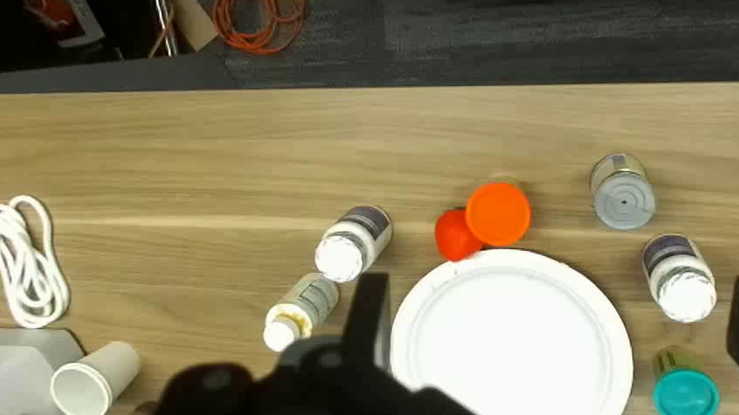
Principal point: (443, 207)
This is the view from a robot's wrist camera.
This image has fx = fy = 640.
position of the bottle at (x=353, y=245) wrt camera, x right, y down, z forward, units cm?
(-7.1, 2.9, 50.4)
